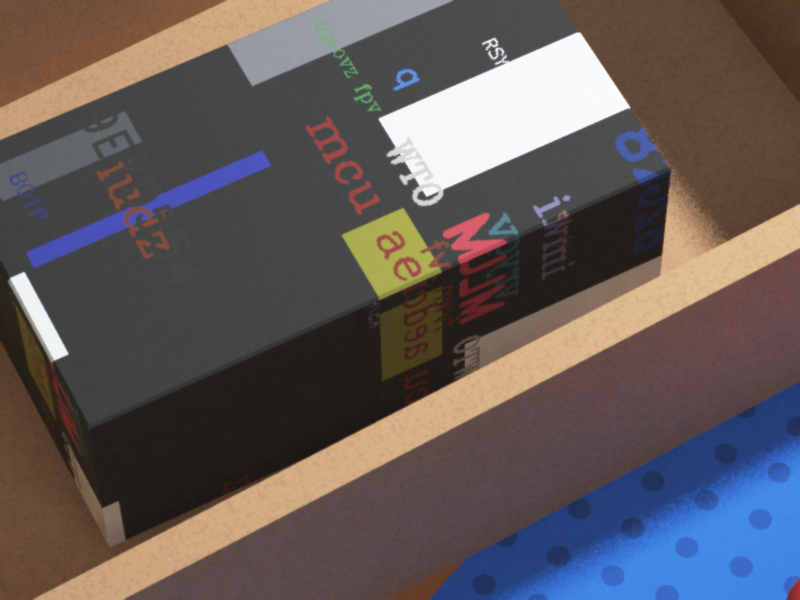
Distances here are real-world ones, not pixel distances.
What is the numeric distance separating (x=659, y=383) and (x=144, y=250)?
0.448ft

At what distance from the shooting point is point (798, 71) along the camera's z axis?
0.958 m

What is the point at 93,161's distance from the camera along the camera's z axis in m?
0.881

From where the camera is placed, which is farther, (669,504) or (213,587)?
(669,504)

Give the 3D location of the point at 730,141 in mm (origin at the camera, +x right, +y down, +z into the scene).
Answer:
(93, -45, 961)

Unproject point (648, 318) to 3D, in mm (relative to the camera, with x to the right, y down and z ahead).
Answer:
(62, 5, 848)

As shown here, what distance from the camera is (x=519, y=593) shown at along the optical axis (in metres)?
0.893

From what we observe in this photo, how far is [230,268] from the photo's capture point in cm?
86.4

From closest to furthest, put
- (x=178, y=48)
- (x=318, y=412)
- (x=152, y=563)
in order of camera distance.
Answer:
(x=152, y=563) → (x=318, y=412) → (x=178, y=48)

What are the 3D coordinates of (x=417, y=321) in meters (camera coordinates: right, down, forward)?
(0.005, 0.006, 0.878)

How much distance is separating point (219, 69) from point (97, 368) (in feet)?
0.311

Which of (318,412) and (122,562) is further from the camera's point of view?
(318,412)

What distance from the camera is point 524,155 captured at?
0.881 m

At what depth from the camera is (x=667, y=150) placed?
95.9cm

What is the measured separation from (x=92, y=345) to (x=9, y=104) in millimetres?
139

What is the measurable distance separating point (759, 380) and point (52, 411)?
188mm

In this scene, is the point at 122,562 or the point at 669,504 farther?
the point at 669,504

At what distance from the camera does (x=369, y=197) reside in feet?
2.870

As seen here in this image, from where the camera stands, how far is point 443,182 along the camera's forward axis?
0.877 metres

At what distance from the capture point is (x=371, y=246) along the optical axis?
86.7 cm

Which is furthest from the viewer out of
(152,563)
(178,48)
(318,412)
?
(178,48)
